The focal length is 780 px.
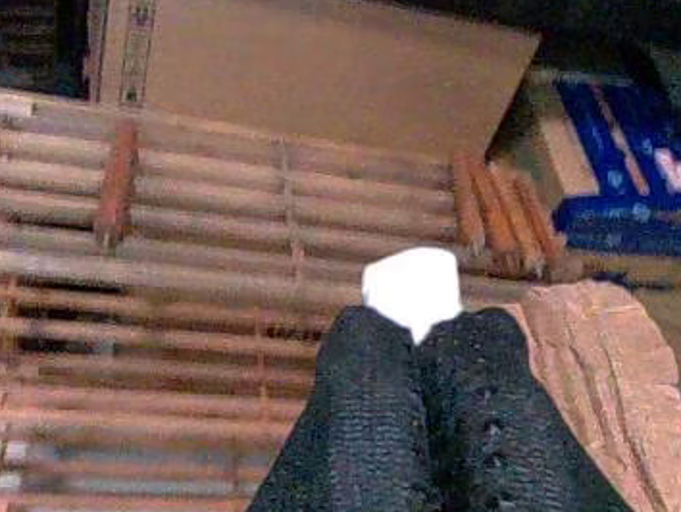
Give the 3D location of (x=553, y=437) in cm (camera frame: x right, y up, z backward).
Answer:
(1.9, -1.6, -6.8)

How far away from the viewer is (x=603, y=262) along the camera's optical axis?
1028 millimetres

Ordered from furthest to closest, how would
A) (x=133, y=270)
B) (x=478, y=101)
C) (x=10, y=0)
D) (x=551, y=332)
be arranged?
1. (x=478, y=101)
2. (x=10, y=0)
3. (x=133, y=270)
4. (x=551, y=332)

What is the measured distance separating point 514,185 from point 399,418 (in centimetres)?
82.4

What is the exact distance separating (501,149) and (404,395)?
1.028 m

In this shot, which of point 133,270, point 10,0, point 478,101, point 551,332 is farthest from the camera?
point 478,101

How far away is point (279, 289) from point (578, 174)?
0.478 metres

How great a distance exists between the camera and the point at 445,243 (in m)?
0.786

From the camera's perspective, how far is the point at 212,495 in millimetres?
968

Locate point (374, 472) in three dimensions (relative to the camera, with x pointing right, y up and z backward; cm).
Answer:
(0.3, -1.8, -6.3)

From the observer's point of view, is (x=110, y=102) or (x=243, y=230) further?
(x=110, y=102)

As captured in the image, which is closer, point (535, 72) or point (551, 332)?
point (551, 332)

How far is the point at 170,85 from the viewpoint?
85.1 cm

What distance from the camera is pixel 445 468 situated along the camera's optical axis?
0.070 m

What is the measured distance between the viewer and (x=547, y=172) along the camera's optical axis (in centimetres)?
97.9

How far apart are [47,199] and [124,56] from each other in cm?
22.0

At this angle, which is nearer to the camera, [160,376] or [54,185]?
[54,185]

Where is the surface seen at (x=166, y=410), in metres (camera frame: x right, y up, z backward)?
(-0.173, -0.154, -0.773)

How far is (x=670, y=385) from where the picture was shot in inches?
5.38

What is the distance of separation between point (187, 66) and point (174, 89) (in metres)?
0.031

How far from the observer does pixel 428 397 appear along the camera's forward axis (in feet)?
0.265

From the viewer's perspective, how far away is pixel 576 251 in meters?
0.995

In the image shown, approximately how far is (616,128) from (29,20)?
2.414ft
